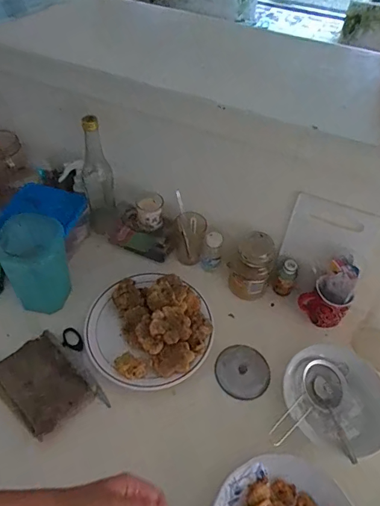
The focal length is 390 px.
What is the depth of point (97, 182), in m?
0.750
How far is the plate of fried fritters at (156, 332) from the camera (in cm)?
69.4
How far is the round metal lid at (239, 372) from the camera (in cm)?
66.9
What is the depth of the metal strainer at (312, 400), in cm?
60.7
